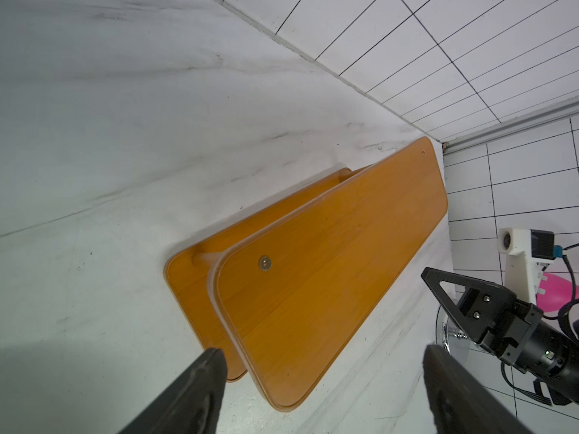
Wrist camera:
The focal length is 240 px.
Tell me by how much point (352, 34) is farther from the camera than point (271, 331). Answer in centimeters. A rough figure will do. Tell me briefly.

By about 22 cm.

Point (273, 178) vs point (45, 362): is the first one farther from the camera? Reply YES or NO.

YES

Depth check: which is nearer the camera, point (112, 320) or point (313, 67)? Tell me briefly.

Looks like point (112, 320).

